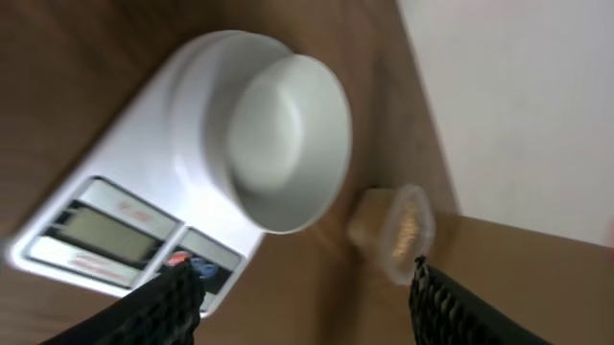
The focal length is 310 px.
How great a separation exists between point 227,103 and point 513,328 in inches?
6.59

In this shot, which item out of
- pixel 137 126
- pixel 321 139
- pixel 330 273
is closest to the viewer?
pixel 137 126

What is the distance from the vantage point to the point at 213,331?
29.1cm

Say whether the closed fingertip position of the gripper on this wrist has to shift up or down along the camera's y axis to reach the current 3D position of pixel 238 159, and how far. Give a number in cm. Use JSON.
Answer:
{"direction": "up", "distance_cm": 4.3}

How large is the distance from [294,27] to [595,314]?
88.1cm

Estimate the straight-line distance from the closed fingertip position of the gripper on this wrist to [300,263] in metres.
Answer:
0.291

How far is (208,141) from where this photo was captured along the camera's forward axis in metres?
0.194

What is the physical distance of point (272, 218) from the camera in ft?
0.740

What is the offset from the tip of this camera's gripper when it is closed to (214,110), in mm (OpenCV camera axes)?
(-59, -73, 101)

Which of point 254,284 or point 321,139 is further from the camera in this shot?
point 254,284

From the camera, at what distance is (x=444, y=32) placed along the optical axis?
45.0 centimetres

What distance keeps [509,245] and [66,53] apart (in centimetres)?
98.9

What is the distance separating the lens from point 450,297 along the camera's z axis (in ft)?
0.247

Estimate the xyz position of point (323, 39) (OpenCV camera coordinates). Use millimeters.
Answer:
(15, -144, 337)

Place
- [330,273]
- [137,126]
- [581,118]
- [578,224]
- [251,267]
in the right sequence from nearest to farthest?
[137,126], [251,267], [330,273], [581,118], [578,224]

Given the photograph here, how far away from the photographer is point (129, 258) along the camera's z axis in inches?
8.05

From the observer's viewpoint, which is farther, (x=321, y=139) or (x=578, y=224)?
(x=578, y=224)

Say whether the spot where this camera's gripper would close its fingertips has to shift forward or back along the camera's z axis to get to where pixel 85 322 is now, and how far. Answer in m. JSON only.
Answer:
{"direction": "back", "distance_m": 0.036}

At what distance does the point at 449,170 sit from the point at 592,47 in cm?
39.5

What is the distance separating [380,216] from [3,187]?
13.91 inches

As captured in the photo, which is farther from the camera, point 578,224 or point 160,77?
point 578,224

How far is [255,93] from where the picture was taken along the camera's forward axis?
22.8 cm

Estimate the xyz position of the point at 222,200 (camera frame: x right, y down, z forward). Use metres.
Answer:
(-0.068, 0.022, 0.243)

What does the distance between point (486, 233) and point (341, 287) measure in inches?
24.55

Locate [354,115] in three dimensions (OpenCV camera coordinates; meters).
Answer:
(0.059, -0.075, 0.410)

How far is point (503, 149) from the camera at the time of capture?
1.976 feet

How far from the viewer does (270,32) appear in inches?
11.05
